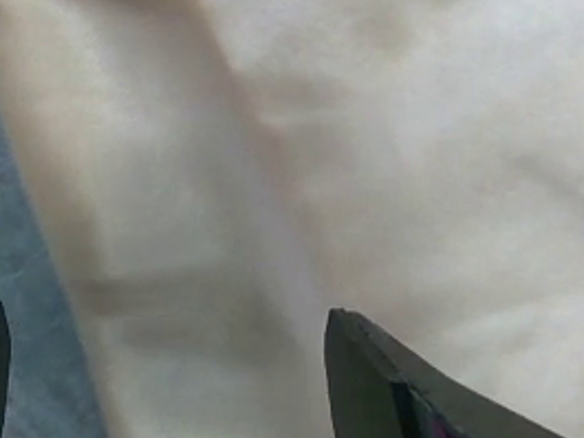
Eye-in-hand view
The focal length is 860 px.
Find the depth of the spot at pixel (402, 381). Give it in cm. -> Roughly 11.1 cm
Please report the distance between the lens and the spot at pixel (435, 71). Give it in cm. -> Roughly 19.6 cm
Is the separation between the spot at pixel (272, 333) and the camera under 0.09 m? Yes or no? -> No
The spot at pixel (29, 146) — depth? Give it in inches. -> Roughly 6.1 in
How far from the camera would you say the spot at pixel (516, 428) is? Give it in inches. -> Roughly 3.8 in
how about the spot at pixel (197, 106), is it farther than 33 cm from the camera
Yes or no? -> No
